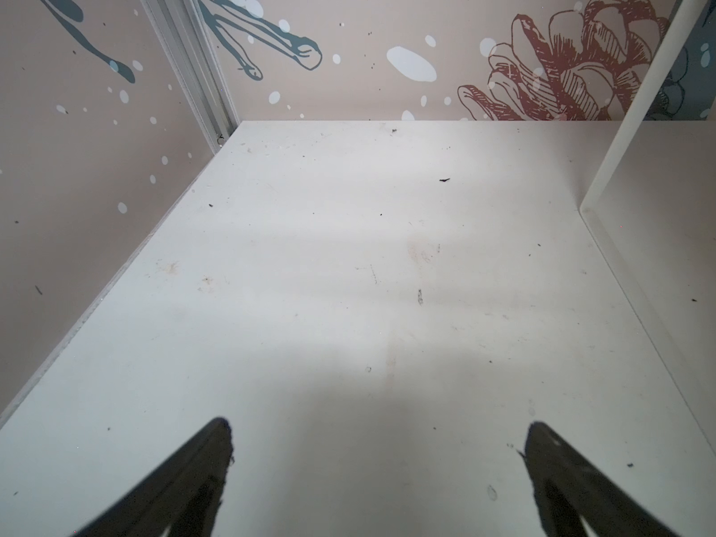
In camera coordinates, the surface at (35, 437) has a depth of 19 cm.
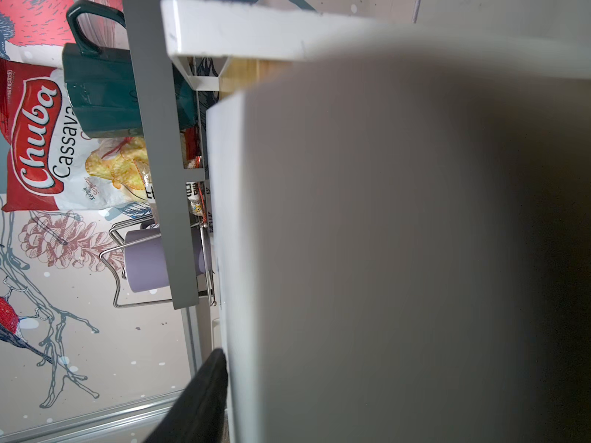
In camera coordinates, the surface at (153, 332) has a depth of 54 cm.
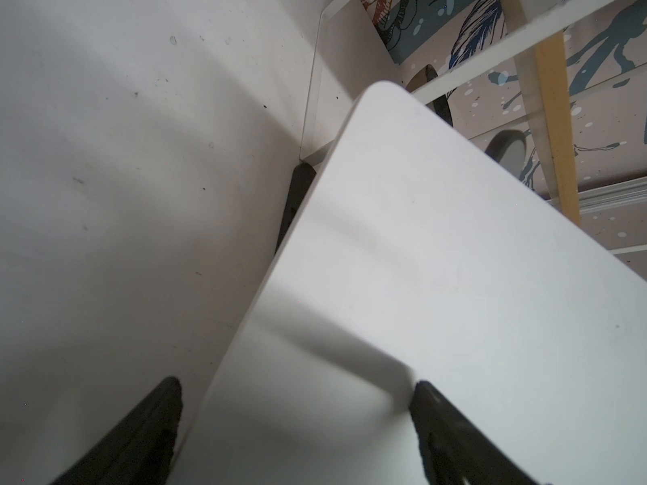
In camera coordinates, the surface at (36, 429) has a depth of 8 cm.
